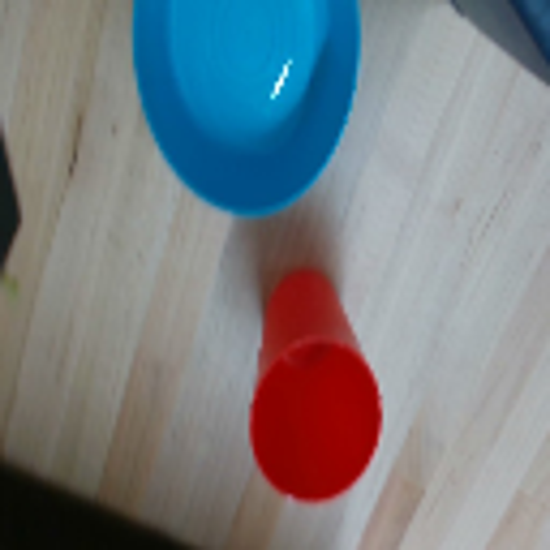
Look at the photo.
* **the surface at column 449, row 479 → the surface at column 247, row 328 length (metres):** 0.20
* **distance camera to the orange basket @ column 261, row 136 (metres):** orange basket not visible
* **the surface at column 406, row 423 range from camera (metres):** 0.45
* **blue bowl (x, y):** column 247, row 92
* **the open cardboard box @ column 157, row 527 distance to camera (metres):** open cardboard box not found
